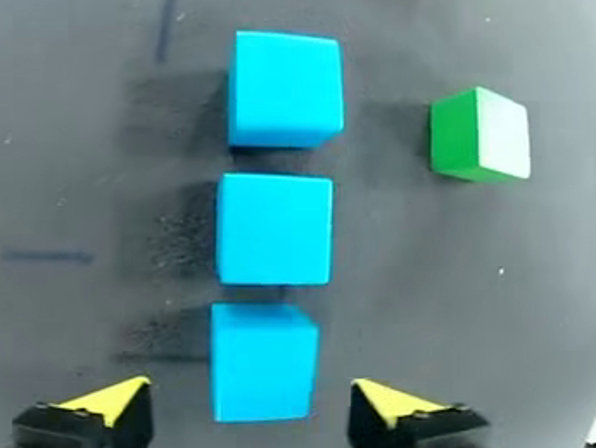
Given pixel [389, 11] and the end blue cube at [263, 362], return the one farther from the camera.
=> pixel [389, 11]
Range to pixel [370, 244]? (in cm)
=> 13.8 cm
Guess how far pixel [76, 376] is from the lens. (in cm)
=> 11.0 cm
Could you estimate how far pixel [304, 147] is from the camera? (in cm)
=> 12.9 cm
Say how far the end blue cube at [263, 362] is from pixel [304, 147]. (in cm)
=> 7.4 cm
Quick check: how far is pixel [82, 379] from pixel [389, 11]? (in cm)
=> 19.7 cm
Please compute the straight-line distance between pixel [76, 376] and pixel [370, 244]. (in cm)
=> 12.4 cm
